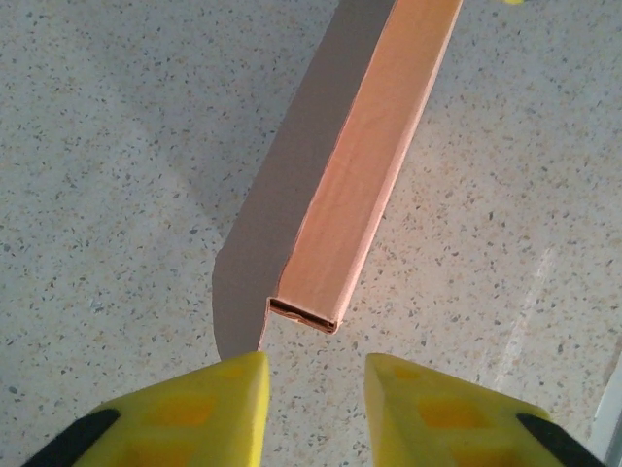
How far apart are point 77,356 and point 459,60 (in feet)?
1.014

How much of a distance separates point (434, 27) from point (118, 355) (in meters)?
0.233

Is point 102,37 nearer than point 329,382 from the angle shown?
No

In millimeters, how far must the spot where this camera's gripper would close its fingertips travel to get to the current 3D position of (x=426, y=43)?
124

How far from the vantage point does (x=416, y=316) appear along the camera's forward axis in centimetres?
22.3

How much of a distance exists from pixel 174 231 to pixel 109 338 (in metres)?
0.073

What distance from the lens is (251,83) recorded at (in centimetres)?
25.7

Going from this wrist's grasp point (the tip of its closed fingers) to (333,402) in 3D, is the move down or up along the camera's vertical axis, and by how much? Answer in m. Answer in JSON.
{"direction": "down", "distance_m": 0.061}

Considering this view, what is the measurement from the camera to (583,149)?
244mm

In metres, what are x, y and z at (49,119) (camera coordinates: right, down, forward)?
(-0.178, -0.077, 0.254)

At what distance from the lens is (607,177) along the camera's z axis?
0.239m

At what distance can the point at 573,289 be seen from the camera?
0.737ft

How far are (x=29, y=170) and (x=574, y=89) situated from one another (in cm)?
36.8

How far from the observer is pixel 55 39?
26.7cm

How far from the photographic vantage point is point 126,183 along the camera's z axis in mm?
243

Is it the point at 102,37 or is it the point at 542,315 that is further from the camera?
the point at 102,37

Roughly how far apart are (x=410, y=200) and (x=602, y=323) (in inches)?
5.20

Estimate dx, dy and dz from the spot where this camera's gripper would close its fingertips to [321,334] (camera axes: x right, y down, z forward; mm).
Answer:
(5, 25, 128)

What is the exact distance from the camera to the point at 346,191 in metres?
0.131

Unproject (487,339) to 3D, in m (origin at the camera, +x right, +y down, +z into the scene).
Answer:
(0.103, 0.062, 0.219)

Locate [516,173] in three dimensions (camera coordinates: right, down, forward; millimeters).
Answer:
(132, -38, 241)

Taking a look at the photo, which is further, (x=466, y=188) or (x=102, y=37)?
(x=102, y=37)

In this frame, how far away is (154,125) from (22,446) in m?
0.204

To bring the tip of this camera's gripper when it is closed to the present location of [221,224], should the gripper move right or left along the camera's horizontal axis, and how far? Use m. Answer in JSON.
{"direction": "left", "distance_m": 0.057}

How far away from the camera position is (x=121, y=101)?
0.839ft
